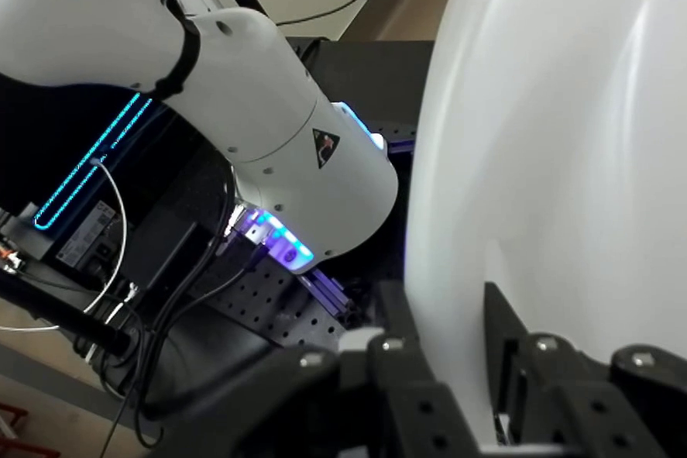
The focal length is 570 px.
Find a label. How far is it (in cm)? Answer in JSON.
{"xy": [91, 227], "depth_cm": 81.5}
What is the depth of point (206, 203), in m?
0.778
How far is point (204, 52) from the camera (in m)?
0.441
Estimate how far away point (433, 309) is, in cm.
15.6
